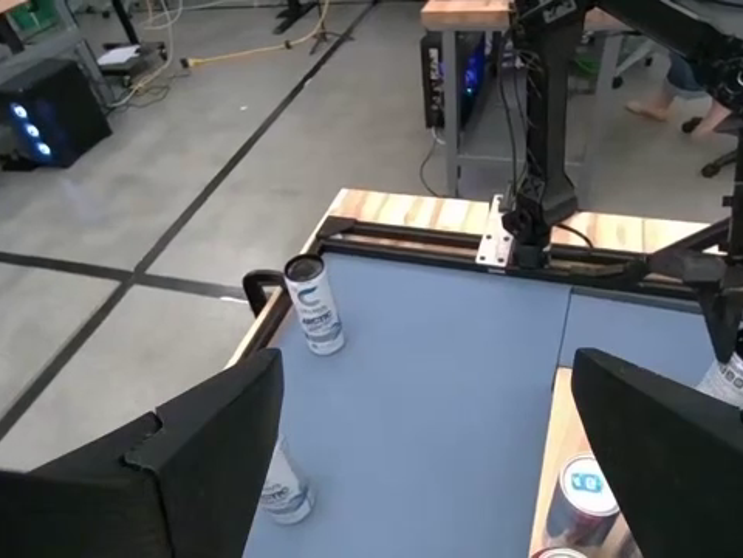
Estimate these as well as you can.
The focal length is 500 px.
Question: I want to touch the canned beverage at column 582, row 513. How should I move, in my own frame?
Answer: right by 0.15 metres, down by 0.25 metres, forward by 0.21 metres

